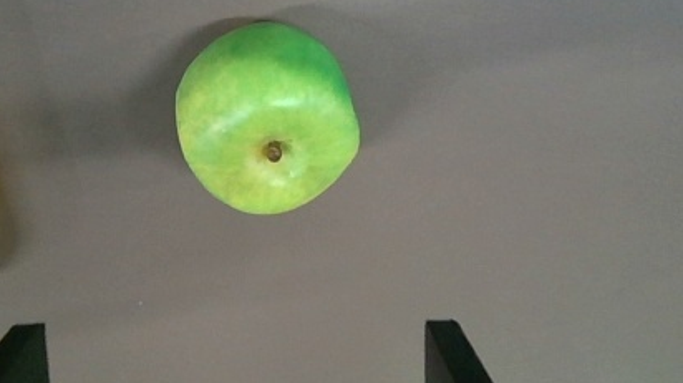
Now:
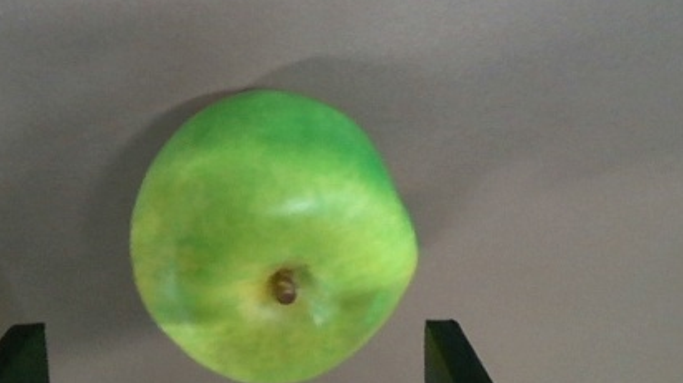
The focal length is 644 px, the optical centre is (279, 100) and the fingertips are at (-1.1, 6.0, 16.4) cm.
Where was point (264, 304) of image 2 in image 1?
[260, 160]
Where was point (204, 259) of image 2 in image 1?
[230, 126]
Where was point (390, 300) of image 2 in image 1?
[338, 170]
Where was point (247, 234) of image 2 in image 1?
[260, 114]
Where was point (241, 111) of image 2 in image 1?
[262, 36]
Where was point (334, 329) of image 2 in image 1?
[300, 181]
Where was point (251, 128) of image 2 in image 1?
[269, 49]
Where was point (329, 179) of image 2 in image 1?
[314, 89]
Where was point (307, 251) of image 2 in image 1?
[293, 130]
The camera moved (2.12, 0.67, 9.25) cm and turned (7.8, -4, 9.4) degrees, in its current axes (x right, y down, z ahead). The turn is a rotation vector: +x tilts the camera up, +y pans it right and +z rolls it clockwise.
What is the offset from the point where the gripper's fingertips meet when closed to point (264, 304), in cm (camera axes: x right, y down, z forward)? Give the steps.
Match in image 1: (260, 160)
Lens distortion: small
Without the rotation = (260, 160) rotated by (-7.8, 4, -9.4) degrees = (323, 249)
Disparity in x = 323 − 264 = 59 px
Pixels from centre = 323 − 279 = 44 px
Depth = (focal length × move right − pixels from centre × move ahead) ÷ disparity = (644 × 2.12 − 44 × 9.25) ÷ 59 = (1365.28 − 407) ÷ 59 = 958.28 ÷ 59 = 16.2 cm
Right of the camera = (x − centre x) × depth ÷ focal length = (264 − 279) × 16.2 ÷ 644 = -0.4 cm
Down from the camera = (y − centre y) × depth ÷ focal length = (304 − 100) × 16.2 ÷ 644 = 5.1 cm
Offset = (right, down, depth) − fingertips = (-0.4, 5.1, 16.2) − (-1.1, 6.0, 16.4) = (0.7, -0.9, -0.2) cm
Between the fingers? yes
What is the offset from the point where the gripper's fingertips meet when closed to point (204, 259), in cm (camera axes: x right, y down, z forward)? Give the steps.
Match in image 1: (230, 126)
Lens distortion: small
Without the rotation = (230, 126) rotated by (-7.8, 4, -9.4) degrees = (287, 218)
Disparity in x = 287 − 204 = 83 px
Pixels from centre = 287 − 279 = 8 px
Depth = (focal length × move right − pixels from centre × move ahead) ÷ disparity = (644 × 2.12 − 8 × 9.25) ÷ 83 = (1365.28 − 74) ÷ 83 = 1291.28 ÷ 83 = 15.6 cm
Right of the camera = (x − centre x) × depth ÷ focal length = (204 − 279) × 15.6 ÷ 644 = -1.8 cm
Down from the camera = (y − centre y) × depth ÷ focal length = (259 − 100) × 15.6 ÷ 644 = 3.9 cm
Offset = (right, down, depth) − fingertips = (-1.8, 3.9, 15.6) − (-1.1, 6.0, 16.4) = (-0.7, -2.1, -0.8) cm
Between the fingers? no
